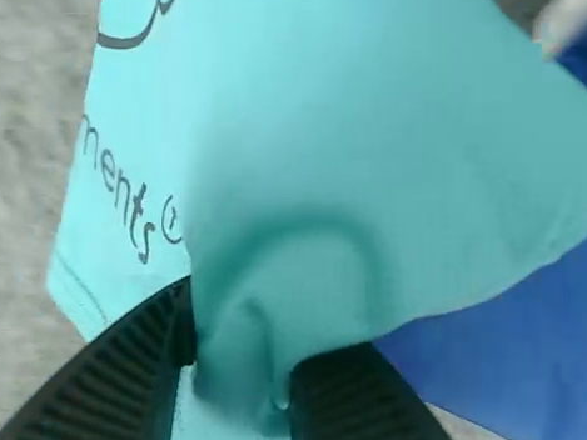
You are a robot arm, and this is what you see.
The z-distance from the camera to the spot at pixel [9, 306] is 236 mm.
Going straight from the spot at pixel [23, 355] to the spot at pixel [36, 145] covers 98 mm.
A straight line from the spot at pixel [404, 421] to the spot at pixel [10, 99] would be 179 mm long.
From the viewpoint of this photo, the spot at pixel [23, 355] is 245 mm away.
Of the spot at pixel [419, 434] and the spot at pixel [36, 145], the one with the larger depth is the spot at pixel [36, 145].
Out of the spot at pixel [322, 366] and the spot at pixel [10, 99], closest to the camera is the spot at pixel [322, 366].
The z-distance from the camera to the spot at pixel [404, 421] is 91 mm.
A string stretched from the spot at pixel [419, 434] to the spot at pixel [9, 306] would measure 203 mm.
